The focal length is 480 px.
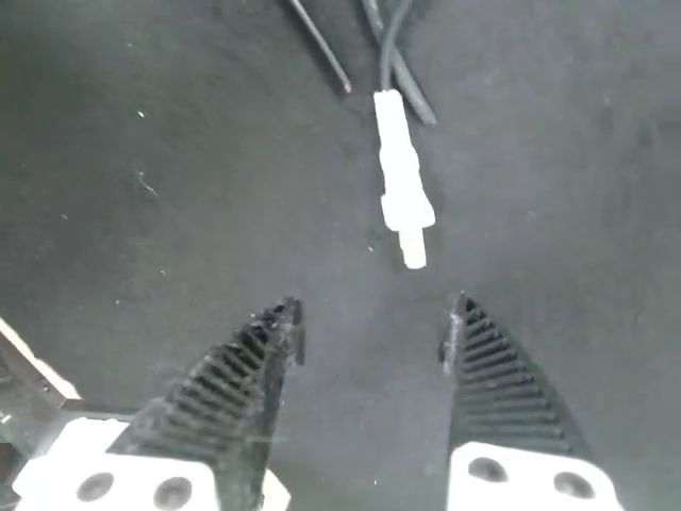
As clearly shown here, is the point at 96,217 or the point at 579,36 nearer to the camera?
the point at 579,36

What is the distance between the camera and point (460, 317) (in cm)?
11.8

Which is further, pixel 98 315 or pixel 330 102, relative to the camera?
pixel 98 315

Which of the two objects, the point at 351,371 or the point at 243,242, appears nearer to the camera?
the point at 243,242

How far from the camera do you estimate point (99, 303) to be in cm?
18.6

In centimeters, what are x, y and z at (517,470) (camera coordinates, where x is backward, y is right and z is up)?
(-7.5, 2.8, -3.4)

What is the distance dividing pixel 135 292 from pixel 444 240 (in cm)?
11.6

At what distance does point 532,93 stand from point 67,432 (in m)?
0.232

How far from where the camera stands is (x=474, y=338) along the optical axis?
11.0 centimetres

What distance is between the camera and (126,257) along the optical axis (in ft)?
0.578

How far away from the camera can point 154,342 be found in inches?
7.65

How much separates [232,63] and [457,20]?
0.067 m

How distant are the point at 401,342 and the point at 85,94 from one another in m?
0.141

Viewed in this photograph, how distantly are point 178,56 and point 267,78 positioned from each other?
0.027m

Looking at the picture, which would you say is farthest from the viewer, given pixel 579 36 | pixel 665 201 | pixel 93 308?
pixel 93 308

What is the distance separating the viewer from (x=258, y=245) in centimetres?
17.3

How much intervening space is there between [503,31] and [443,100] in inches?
0.98

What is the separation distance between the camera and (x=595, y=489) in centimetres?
7.2

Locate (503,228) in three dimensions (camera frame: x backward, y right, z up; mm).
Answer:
(-170, 59, 7)

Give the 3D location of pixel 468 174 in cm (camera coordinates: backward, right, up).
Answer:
(-16.1, 4.5, 2.5)

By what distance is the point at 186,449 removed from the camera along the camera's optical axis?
0.082 metres

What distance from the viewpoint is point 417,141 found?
0.511 ft

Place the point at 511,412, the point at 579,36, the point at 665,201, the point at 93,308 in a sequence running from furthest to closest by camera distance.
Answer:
the point at 93,308
the point at 665,201
the point at 579,36
the point at 511,412
